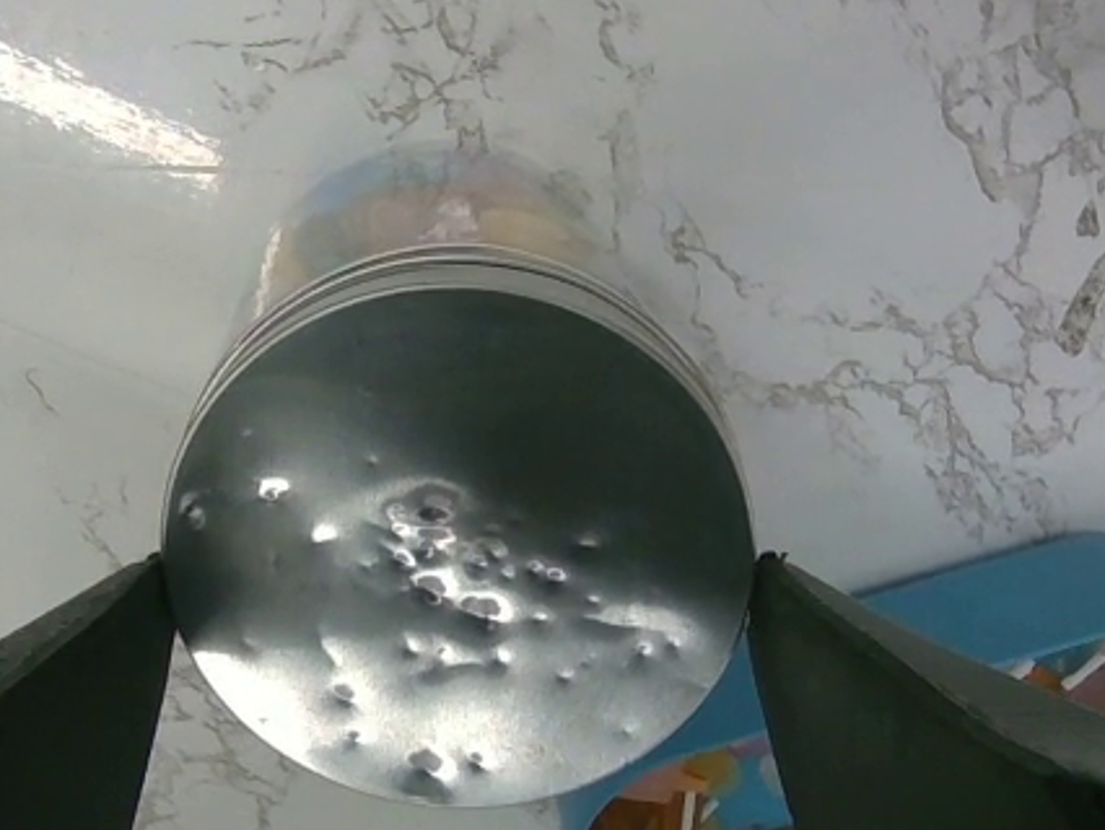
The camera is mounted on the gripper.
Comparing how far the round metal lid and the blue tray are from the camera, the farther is the blue tray.
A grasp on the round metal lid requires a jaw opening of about 8.0 cm.
